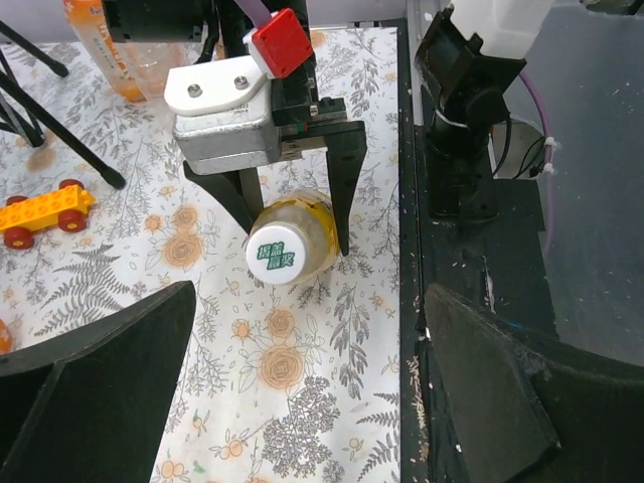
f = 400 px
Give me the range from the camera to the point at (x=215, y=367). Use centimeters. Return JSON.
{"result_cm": 37.2}
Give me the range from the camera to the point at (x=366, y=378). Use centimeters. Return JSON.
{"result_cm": 35.3}
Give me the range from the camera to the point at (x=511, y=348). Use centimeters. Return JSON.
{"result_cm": 8.7}
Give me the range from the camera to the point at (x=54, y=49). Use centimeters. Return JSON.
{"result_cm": 63.5}
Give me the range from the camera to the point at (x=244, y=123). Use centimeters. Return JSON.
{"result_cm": 15.5}
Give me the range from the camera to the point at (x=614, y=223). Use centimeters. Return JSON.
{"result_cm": 39.7}
